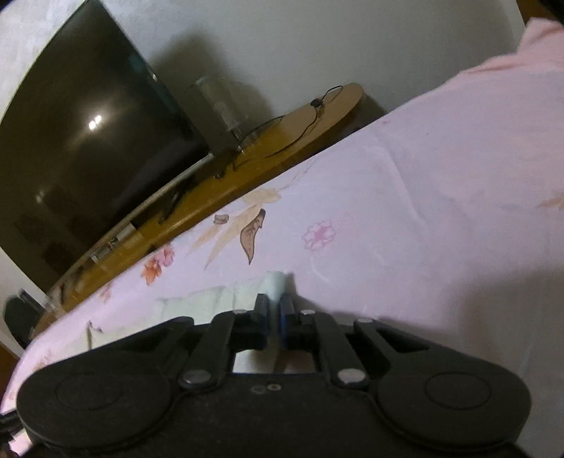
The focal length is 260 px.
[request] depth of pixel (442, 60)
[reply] 74.0cm
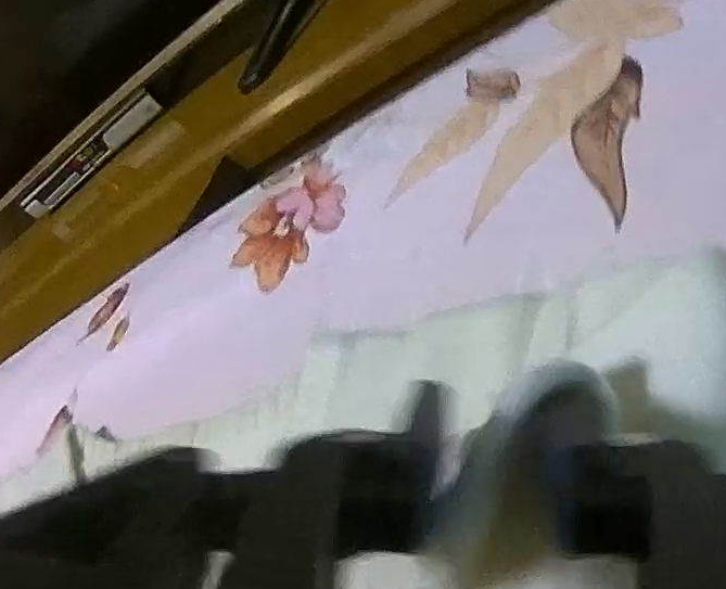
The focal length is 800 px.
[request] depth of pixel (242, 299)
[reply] 31.7cm
